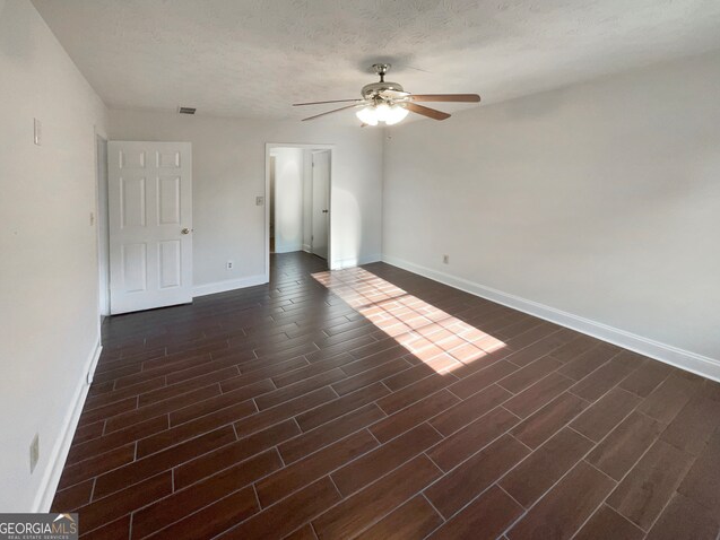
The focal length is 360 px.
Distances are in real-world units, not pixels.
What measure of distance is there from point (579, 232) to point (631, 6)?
82.8 inches

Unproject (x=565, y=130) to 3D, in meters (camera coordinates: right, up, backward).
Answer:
(2.05, 1.39, -3.64)

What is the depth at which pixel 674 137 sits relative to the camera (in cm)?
291

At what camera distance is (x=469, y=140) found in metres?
4.73

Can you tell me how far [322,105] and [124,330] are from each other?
126 inches

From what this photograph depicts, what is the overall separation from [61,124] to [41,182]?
0.67 m

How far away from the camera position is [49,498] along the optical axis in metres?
1.68

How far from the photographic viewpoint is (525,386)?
108 inches

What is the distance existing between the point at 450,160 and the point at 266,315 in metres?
3.22

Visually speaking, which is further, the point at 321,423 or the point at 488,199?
the point at 488,199

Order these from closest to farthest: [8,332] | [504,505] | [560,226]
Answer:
[8,332] → [504,505] → [560,226]

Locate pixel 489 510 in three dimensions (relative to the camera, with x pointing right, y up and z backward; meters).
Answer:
(0.61, -1.12, -1.71)

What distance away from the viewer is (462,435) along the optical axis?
2206mm

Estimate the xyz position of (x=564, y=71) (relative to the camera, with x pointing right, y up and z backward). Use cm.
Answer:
(173, 168, -309)

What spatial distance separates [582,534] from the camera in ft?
5.24

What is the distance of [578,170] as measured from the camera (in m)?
3.58

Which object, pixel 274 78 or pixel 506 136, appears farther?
pixel 506 136

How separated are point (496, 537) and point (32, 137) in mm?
2776

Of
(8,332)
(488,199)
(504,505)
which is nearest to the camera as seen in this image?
(8,332)

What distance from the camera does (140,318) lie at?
407 centimetres

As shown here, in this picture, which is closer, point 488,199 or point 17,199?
point 17,199

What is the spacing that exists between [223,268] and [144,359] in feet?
6.89

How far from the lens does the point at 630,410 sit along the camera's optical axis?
8.11 ft
